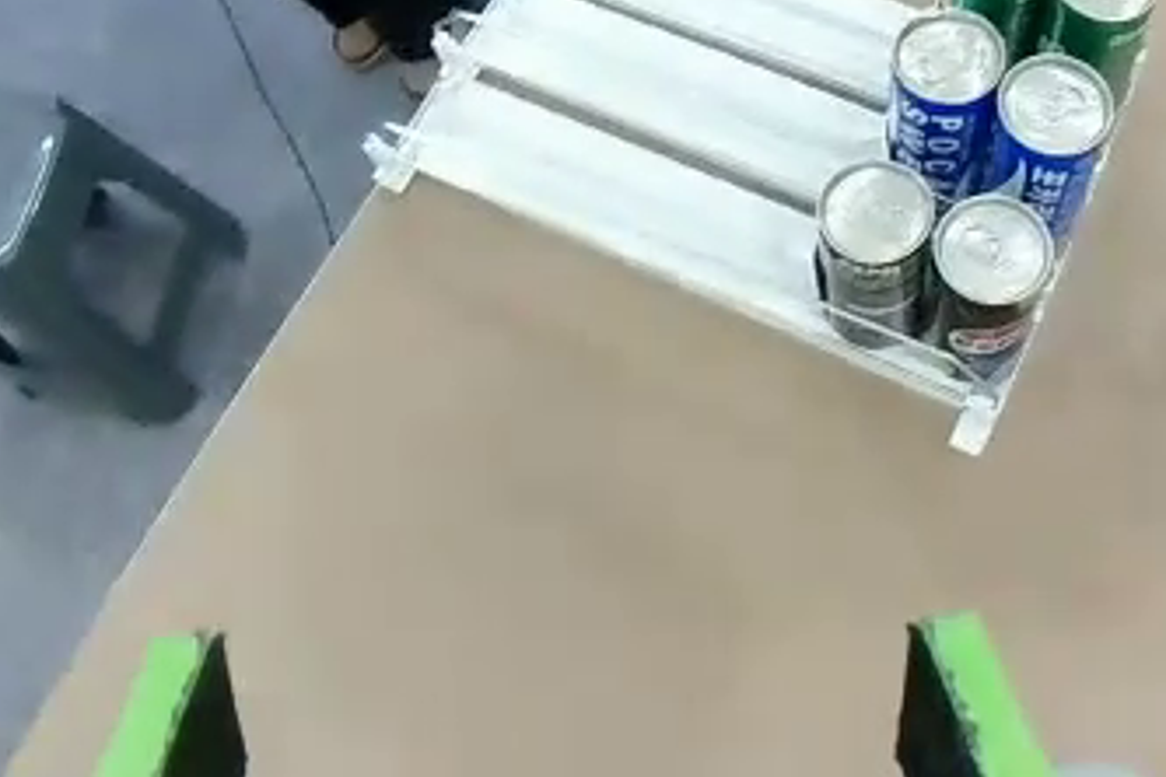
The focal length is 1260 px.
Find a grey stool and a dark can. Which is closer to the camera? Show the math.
Grey stool: pixel (1, 183), depth ~ 141.1 cm
Dark can: pixel (873, 211), depth ~ 54.5 cm
Comparison: 54.5 < 141.1
Closer to the camera: dark can
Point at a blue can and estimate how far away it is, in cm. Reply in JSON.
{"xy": [954, 50], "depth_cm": 55.0}
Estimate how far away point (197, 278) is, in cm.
177.7
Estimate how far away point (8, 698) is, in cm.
156.2
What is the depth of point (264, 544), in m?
0.669
